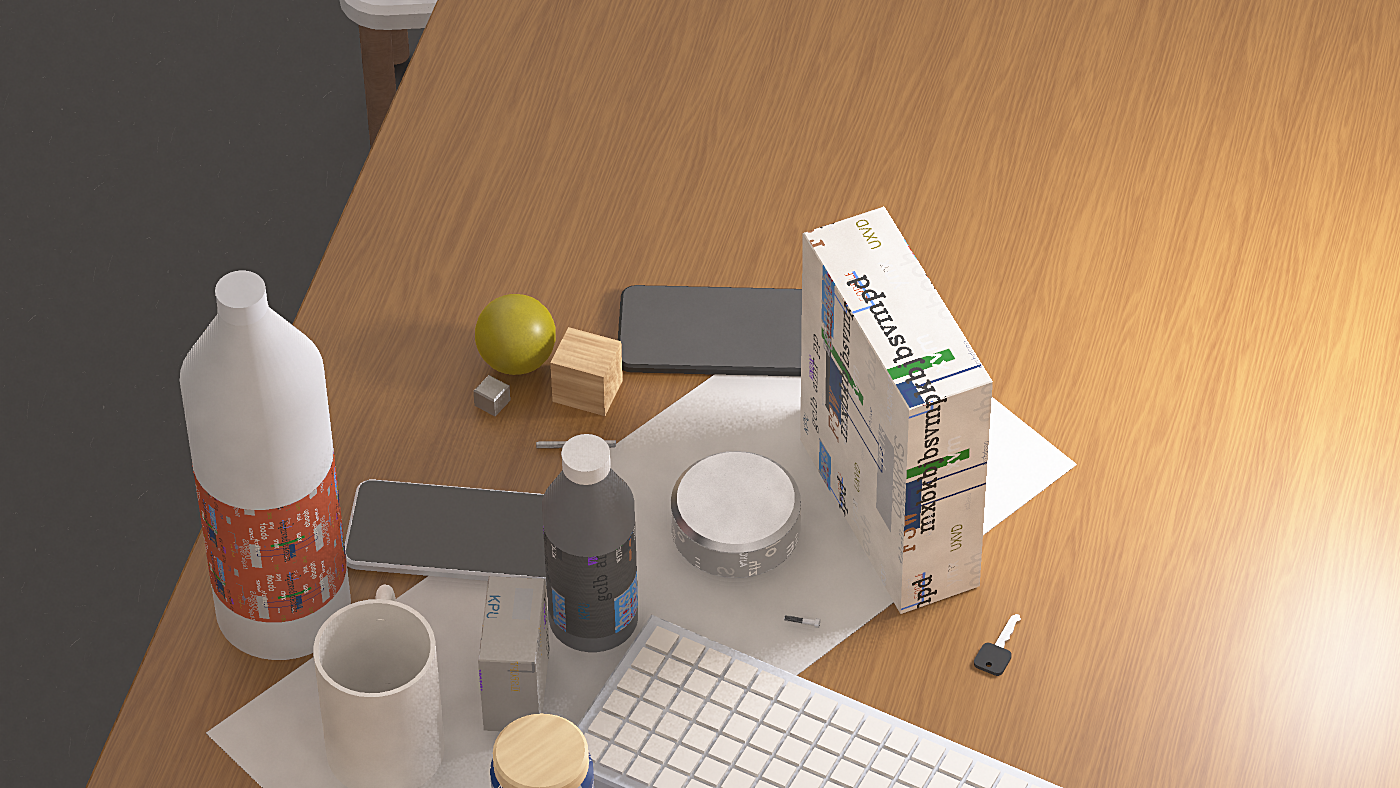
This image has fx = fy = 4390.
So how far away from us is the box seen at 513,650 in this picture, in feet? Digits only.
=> 9.0
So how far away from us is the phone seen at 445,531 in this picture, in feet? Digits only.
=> 9.5
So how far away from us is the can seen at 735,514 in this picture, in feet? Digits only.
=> 9.4
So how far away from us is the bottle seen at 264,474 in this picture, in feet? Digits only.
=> 8.8
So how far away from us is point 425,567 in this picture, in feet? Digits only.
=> 9.4
